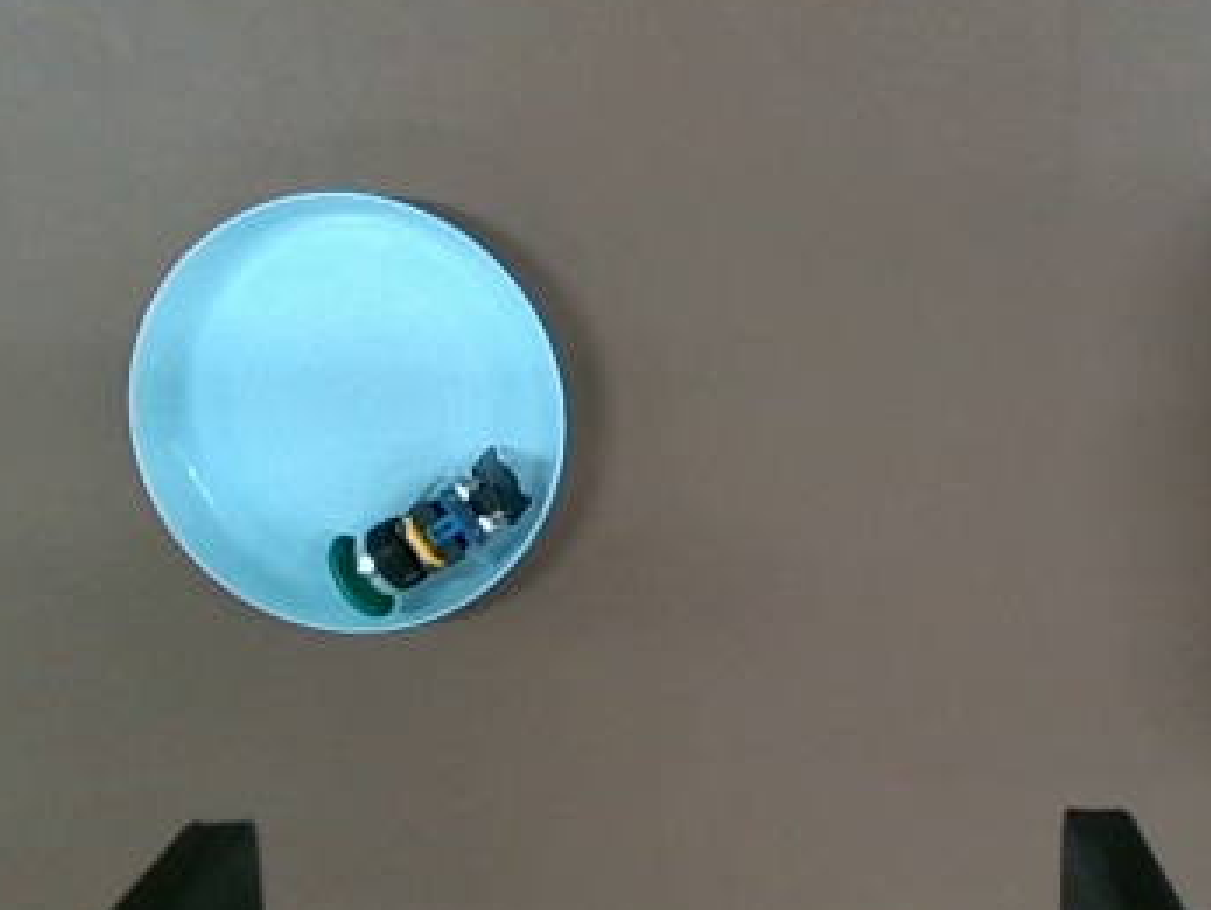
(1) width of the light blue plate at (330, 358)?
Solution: I'd estimate 18.3 cm.
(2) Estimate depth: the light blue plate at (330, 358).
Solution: I'd say 56.8 cm.
